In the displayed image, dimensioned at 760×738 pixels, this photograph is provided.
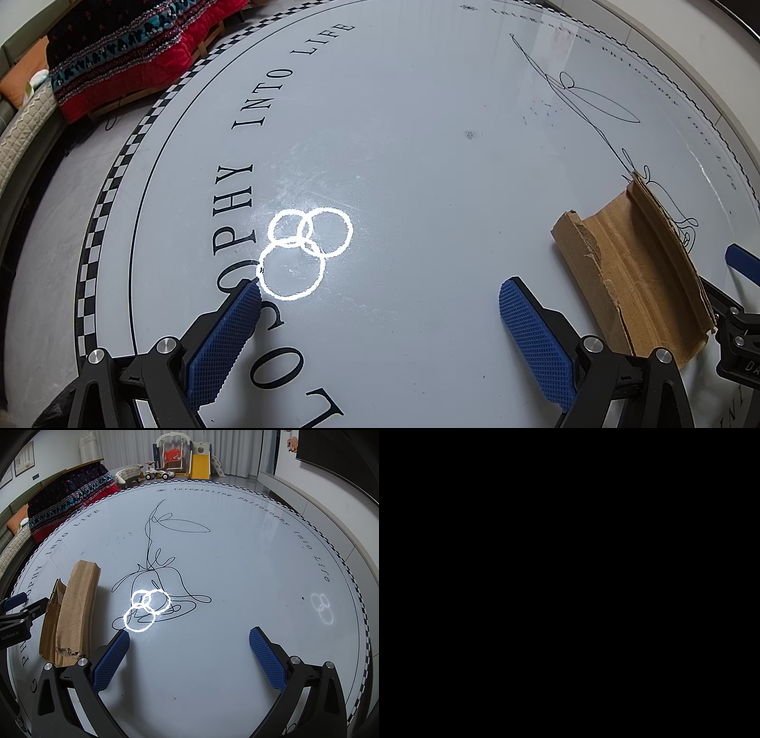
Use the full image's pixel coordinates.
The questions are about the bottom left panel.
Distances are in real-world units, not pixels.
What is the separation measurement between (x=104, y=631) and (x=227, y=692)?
0.120 metres

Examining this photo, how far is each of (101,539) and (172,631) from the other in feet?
0.675

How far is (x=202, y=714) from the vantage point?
0.260 ft

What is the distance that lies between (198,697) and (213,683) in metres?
0.016

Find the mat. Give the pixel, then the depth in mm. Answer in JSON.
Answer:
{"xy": [236, 553], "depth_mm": 178}

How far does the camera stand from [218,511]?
0.255 meters

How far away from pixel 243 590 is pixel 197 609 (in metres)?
0.053

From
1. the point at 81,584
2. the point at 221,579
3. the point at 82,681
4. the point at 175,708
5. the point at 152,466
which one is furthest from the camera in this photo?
the point at 152,466

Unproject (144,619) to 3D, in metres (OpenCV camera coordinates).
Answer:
(-0.040, 0.027, 0.127)

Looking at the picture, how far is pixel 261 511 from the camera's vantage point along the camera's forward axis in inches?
10.65

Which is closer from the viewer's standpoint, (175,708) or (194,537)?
(175,708)

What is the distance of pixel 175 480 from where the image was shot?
0.428 metres

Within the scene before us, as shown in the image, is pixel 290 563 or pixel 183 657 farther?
pixel 290 563

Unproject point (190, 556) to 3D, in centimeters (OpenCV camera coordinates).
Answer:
(0.2, -4.0, 17.3)

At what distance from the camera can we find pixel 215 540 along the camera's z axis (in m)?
0.194

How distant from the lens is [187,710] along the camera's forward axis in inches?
3.21

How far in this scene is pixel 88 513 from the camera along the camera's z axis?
303mm

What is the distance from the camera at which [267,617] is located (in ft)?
0.410

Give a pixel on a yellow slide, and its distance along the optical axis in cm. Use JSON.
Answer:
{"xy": [200, 465], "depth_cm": 184.7}
